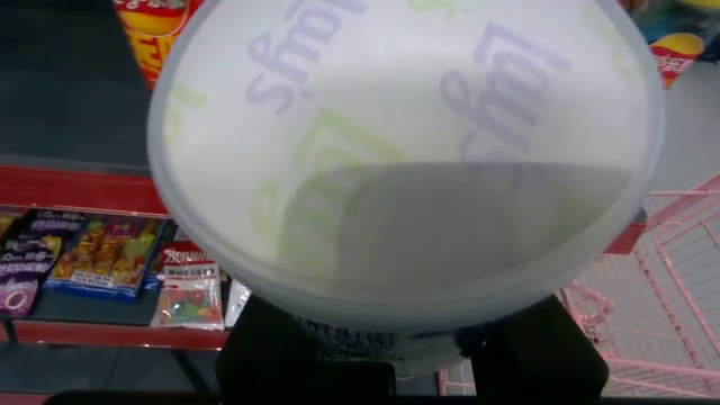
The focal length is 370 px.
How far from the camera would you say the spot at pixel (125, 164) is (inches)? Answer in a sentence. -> The camera depth at the spot at pixel (125, 164) is 13.6 in.
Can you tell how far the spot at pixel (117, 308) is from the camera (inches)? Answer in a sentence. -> In camera coordinates, the spot at pixel (117, 308) has a depth of 25.6 in.
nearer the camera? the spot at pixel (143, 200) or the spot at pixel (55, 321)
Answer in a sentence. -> Depth-wise, of the spot at pixel (143, 200) and the spot at pixel (55, 321), the nearer is the spot at pixel (143, 200).
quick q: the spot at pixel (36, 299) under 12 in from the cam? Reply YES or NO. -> NO
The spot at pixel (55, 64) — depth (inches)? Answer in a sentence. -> In camera coordinates, the spot at pixel (55, 64) has a depth of 17.2 in.
